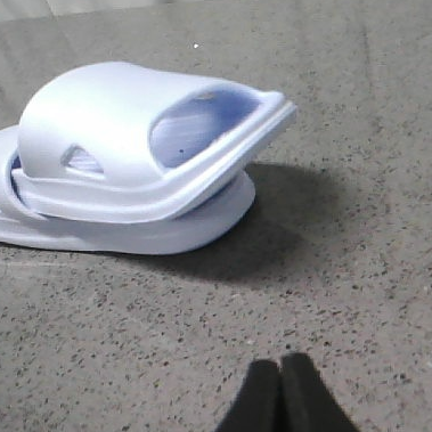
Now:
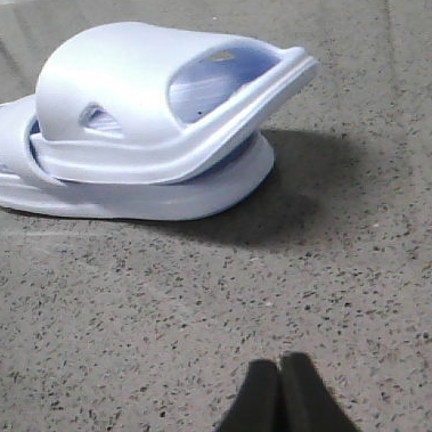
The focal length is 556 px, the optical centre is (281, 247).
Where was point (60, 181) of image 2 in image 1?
[42, 216]
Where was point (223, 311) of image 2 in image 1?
[205, 349]
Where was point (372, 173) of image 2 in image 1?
[350, 210]
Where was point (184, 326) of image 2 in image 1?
[166, 364]
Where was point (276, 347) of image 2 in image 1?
hidden
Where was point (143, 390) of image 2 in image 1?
[125, 429]
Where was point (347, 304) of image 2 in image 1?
[326, 344]
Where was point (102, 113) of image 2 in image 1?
[84, 155]
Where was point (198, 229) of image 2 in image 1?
[180, 264]
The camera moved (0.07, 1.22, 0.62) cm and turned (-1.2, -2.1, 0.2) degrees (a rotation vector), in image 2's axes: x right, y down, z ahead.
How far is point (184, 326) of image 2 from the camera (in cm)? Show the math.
Same point in image 1: (166, 364)
Lens distortion: small
Without the rotation = (166, 364) rotated by (1.2, 2.1, -0.2) degrees = (188, 351)
Parallax in y = 351 - 326 = 25 px
Pixels from centre = 351 - 247 = 104 px
Depth = (focal length * move down - pixels from centre * move ahead) / parallax = (556 * 1.22 - 104 * 0.62) / 25 = (678.32 - 64.48) / 25 = 613.84 / 25 = 24.6 cm
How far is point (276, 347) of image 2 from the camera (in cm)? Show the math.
Same point in image 1: hidden, so can't triangulate
Depth ≈ 22.8 cm
